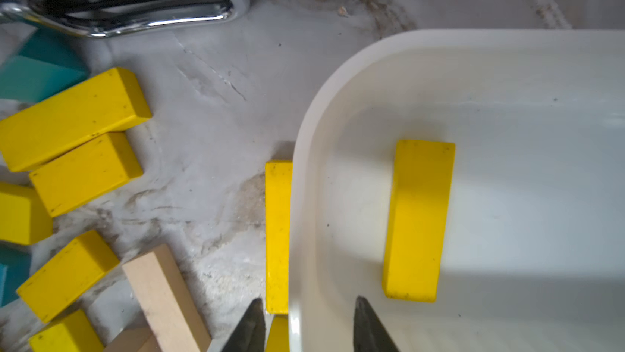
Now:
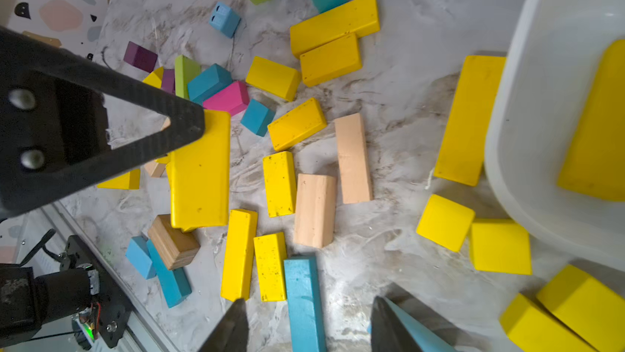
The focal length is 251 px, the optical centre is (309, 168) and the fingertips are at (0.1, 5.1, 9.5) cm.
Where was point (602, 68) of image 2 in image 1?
[396, 168]
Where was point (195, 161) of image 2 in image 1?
out of view
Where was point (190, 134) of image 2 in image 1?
out of view
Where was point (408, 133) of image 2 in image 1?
[230, 253]
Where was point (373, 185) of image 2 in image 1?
[206, 326]
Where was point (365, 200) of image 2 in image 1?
out of view
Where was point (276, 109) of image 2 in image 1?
[29, 251]
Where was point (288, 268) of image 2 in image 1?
out of view
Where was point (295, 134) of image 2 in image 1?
[69, 296]
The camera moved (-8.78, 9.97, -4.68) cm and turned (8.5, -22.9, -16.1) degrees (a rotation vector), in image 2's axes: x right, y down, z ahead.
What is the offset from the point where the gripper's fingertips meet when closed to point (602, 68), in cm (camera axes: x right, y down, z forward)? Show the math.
Match in image 1: (396, 168)
Lens distortion: small
Corrected for the turn = (396, 168) rotated by (-8.5, 22.9, 16.1) degrees = (526, 259)
Shift in y = 259 − 68 = 191 px
Pixels from centre = 259 − 168 = 91 px
Depth = (focal length × move down − pixels from centre × move ahead) ÷ shift = (251 × 9.97 − 91 × (-4.68)) ÷ 191 = (2502.47 − (-425.88)) ÷ 191 = 2928.35 ÷ 191 = 15.3 cm
Right of the camera ≈ 17.9 cm
Down from the camera ≈ -5.7 cm
From the fingertips = (right, down, depth) − fingertips = (17.9, -5.7, 15.3) − (0.1, 5.1, 9.5) = (17.8, -10.8, 5.8) cm
Between the fingers? no
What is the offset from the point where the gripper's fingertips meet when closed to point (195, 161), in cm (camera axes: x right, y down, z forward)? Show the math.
Match in image 1: out of view, so can't triangulate
Depth by eye ≈ 12.6 cm
Right of the camera = (x − centre x) × depth ÷ focal length = (195 − 309) × 12.6 ÷ 251 = -5.7 cm
Down from the camera = (y − centre y) × depth ÷ focal length = (161 − 168) × 12.6 ÷ 251 = -0.4 cm
From the fingertips = (right, down, depth) − fingertips = (-5.7, -0.4, 12.6) − (0.1, 5.1, 9.5) = (-5.8, -5.5, 3.1) cm
Between the fingers? no
